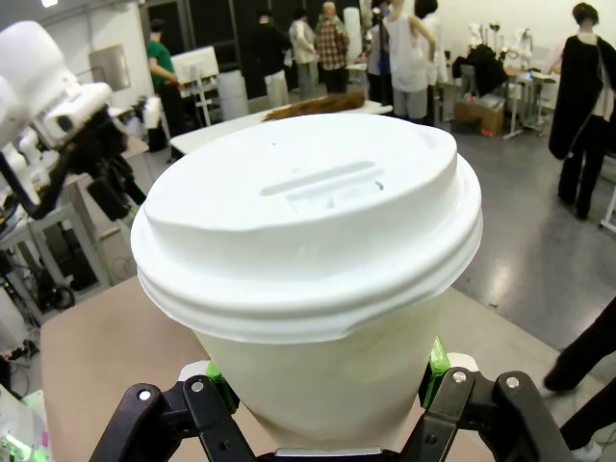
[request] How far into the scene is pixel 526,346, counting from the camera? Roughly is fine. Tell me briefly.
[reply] About 5 ft.
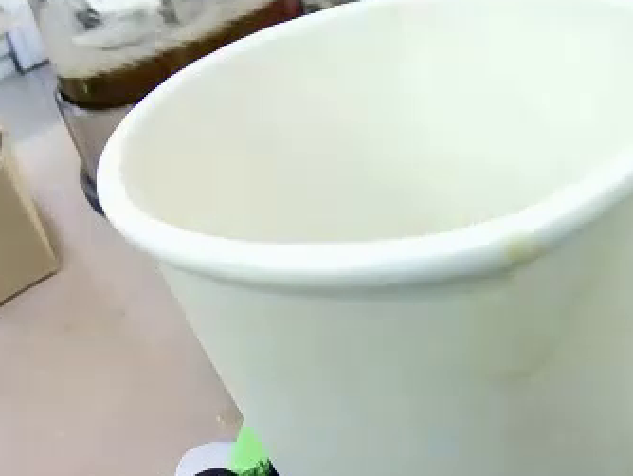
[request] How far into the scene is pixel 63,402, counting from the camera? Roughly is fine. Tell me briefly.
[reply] About 1 ft.
